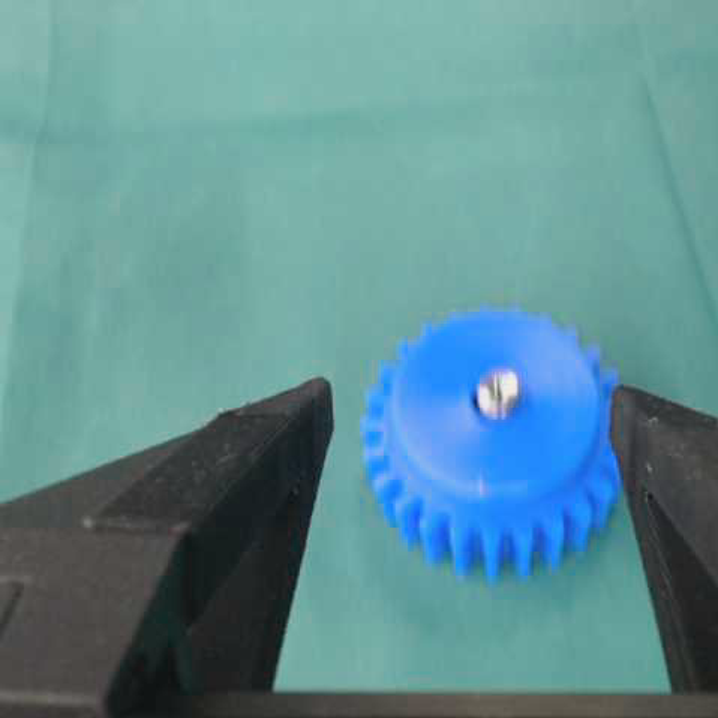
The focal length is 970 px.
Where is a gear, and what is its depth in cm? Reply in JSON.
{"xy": [493, 438], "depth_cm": 26.6}
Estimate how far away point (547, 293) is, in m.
0.339
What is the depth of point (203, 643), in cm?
10.9
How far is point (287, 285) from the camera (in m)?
0.344
